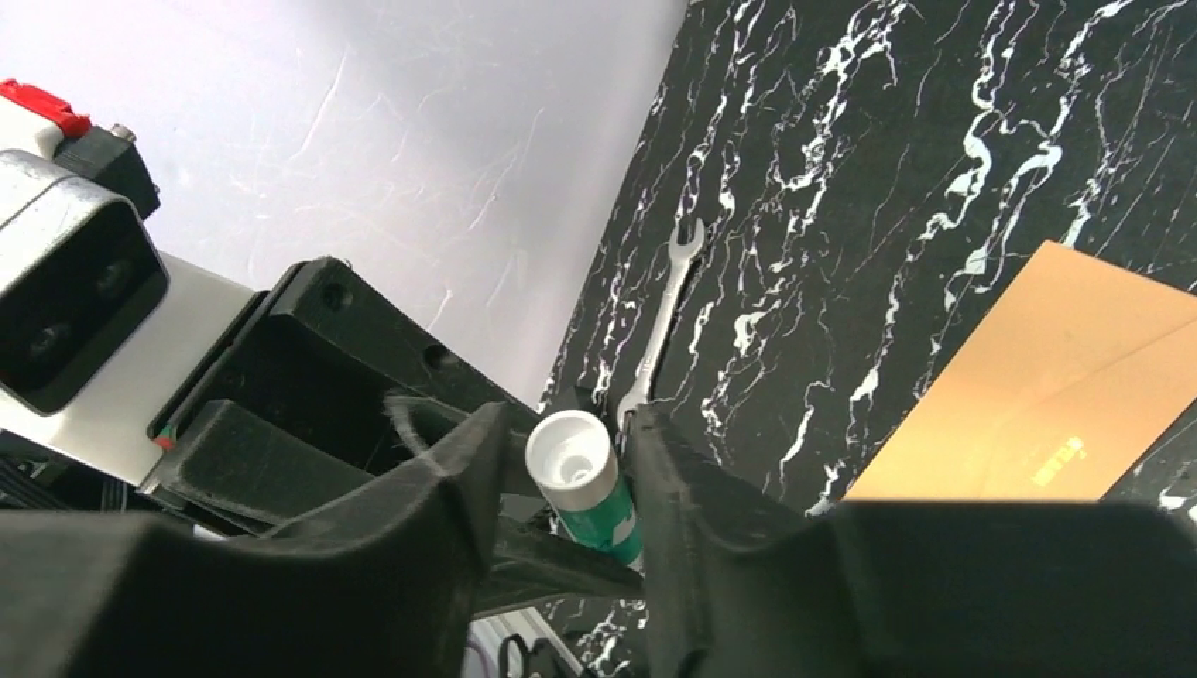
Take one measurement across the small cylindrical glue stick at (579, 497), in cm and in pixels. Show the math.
Physical span ≈ 1.7 cm
Endpoints: (553, 507), (624, 482)
Apparent span = √((624 - 553)² + (507 - 482)²) = 75 px
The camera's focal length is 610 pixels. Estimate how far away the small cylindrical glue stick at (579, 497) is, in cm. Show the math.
Depth = focal length × physical span / apparent span = 610 × 1.7 / 75 = 13.8 cm
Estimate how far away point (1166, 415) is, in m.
0.317
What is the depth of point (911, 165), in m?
0.462
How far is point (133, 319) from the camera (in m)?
0.150
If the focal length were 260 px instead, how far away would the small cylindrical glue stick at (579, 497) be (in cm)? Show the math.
Depth = focal length × physical span / apparent span = 260 × 1.7 / 75 = 5.9 cm
